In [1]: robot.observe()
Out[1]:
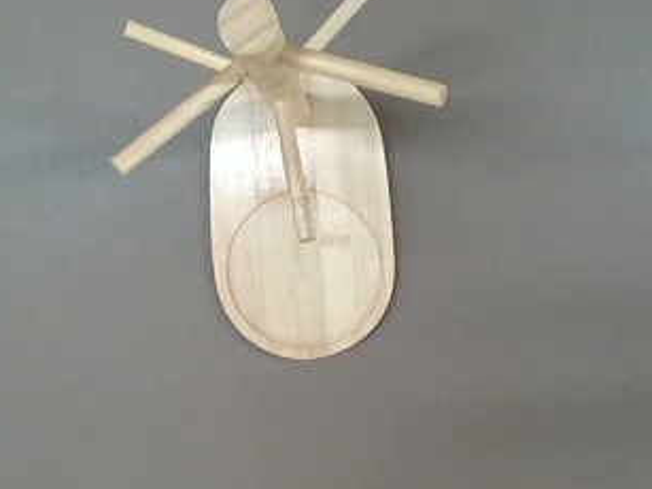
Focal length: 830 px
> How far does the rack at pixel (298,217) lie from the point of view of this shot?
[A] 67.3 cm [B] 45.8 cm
B
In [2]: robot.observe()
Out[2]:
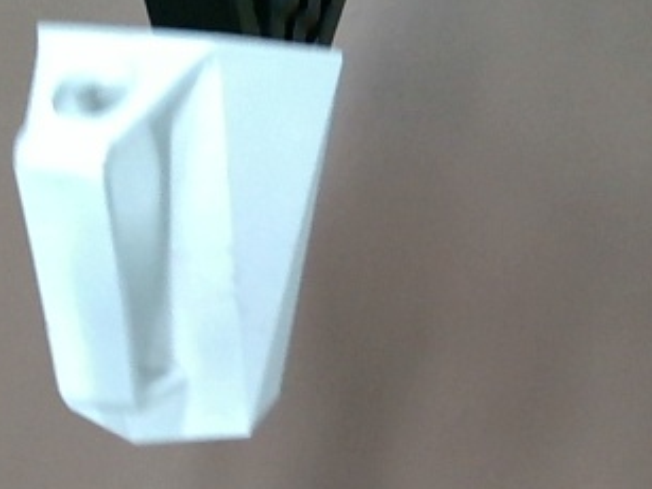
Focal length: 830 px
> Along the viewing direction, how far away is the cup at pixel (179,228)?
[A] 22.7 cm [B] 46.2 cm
A
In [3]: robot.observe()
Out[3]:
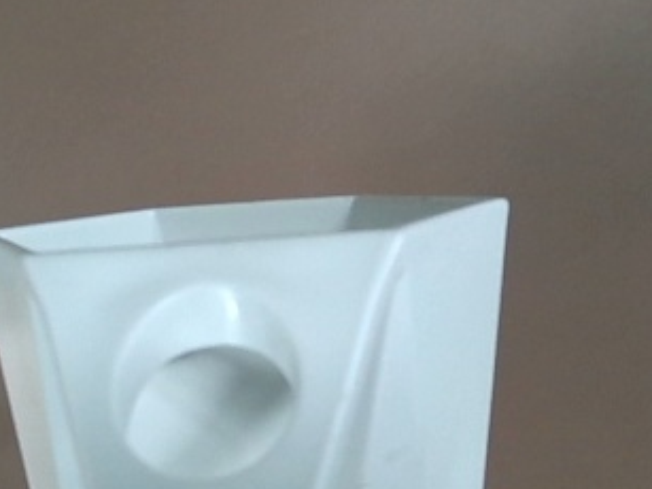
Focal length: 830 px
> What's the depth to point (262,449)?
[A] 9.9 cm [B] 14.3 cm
A
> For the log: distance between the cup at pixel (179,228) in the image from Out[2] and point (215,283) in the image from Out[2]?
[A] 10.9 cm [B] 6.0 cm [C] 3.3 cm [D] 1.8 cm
D
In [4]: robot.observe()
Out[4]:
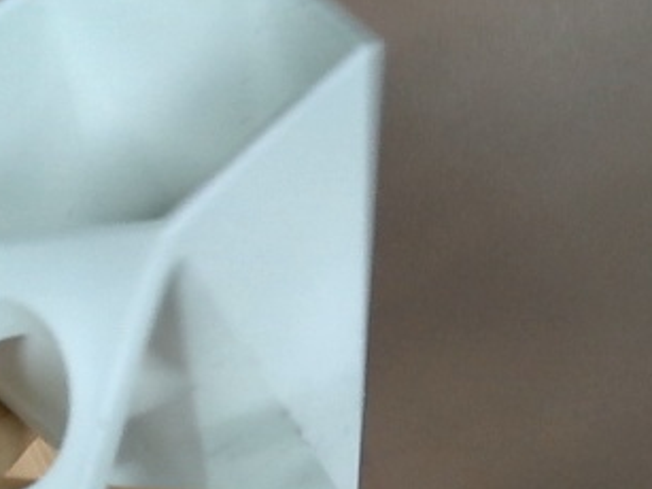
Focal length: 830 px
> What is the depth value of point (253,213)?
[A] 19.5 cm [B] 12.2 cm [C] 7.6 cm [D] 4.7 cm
B
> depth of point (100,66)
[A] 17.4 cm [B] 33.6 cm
A
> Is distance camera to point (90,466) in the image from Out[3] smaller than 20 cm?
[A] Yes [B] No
A
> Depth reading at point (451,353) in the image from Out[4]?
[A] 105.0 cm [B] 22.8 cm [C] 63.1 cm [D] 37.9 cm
D
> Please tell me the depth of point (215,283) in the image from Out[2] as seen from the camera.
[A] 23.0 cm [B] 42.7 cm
A
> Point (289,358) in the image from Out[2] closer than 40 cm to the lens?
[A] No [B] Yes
A
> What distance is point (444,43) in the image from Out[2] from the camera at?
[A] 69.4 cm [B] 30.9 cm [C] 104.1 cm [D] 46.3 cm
A
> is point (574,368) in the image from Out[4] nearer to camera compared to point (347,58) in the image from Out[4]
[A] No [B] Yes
A
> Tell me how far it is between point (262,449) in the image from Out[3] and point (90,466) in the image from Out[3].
2.1 cm
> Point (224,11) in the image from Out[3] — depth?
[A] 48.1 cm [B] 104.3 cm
A
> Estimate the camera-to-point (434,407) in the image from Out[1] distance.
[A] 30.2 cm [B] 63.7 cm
B
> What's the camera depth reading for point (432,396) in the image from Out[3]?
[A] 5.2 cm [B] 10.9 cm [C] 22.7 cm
B
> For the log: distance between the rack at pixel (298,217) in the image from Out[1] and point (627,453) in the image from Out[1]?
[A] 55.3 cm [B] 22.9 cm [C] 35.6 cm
C
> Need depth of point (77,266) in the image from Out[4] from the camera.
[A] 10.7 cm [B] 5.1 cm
A
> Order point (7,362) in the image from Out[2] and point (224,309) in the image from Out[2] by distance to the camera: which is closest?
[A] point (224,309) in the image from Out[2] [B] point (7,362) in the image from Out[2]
A
